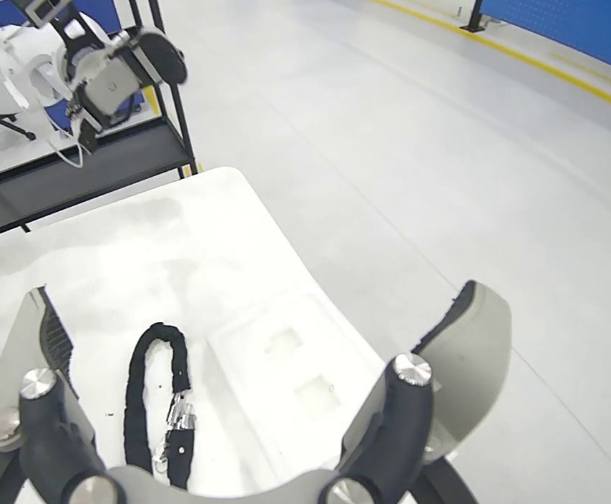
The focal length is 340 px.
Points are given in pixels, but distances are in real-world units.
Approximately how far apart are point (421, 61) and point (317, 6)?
5.068 feet

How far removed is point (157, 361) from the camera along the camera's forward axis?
0.506m

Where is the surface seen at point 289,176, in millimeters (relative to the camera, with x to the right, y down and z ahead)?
(-94, -376, 1757)

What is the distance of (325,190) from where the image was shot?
66.61 inches

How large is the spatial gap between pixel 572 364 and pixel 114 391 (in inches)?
54.19

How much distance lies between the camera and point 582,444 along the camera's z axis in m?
1.049

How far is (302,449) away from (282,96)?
7.418 feet

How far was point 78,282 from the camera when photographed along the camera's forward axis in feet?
1.947

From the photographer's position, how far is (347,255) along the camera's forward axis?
1.445m

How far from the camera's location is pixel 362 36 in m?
2.961

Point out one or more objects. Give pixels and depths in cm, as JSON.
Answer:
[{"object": "lock", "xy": [136, 401], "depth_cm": 44.8}, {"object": "black rack", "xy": [89, 170], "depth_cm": 118.0}]

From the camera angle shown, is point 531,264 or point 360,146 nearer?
point 531,264

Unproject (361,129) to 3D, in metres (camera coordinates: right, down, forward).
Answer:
(0.298, -0.681, 2.034)

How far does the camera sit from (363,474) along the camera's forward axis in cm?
6.3

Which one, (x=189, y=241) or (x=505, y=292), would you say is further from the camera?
(x=505, y=292)

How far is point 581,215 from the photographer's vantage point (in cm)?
166.1

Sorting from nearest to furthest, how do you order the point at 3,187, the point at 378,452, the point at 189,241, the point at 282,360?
the point at 378,452
the point at 282,360
the point at 189,241
the point at 3,187

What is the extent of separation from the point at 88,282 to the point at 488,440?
1.151 metres
